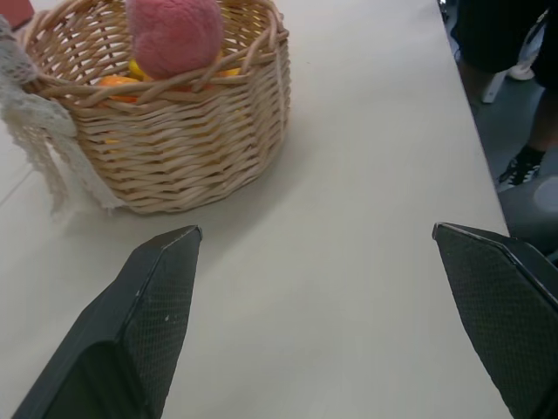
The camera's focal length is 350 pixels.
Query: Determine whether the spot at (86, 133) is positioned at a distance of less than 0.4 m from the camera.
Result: yes
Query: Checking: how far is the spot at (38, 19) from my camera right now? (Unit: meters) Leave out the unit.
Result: 0.259
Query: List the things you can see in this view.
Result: There is a wicker basket with a fuzzy pink item and some orange and yellow items in it, off-white fringed fabric, a pale tabletop, two dark gripper fingers, and part of a person in the background.
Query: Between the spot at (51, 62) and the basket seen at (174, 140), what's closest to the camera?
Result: basket seen at (174, 140)
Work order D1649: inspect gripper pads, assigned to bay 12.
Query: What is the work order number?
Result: D1649
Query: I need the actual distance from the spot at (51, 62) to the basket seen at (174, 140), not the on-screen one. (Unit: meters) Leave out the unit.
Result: 0.149
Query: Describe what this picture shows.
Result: A gripper's two dark fingers are open over a pale tabletop, near a wicker basket holding a fuzzy pink item and other colorful things, with a person's legs visible beyond the table.
